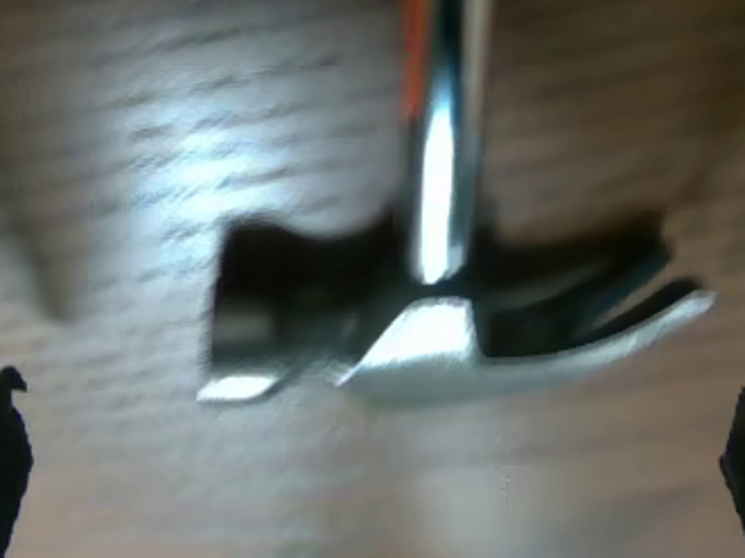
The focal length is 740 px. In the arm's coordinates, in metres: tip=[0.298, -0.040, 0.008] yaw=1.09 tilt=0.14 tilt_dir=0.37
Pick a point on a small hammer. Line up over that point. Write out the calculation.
Small hammer: at (425, 315)
Where the gripper would land: (360, 380)
Error right in the image: about 0.010 m
Error up in the image: about 0.012 m
Image right, in the arm's axes = (cos(yaw), sin(yaw)) = (cos(1.09), sin(1.09)) = (0.462, 0.887)
Image up, in the arm's axes = (-sin(yaw), cos(yaw)) = (-0.887, 0.462)
Move = error right * image right + error up * image up = 0.010 * (0.462, 0.887) + 0.012 * (-0.887, 0.462) = (-0.006, 0.014) m
Goal = tip + move = (0.298, -0.040) + (-0.006, 0.014) = (0.292, -0.026) m
Length of the move = sqrt((-0.006)^2 + 0.014^2) = 0.015 m
Lined up before the move (within 0.02 m)? 0.015 < 0.02, so yes
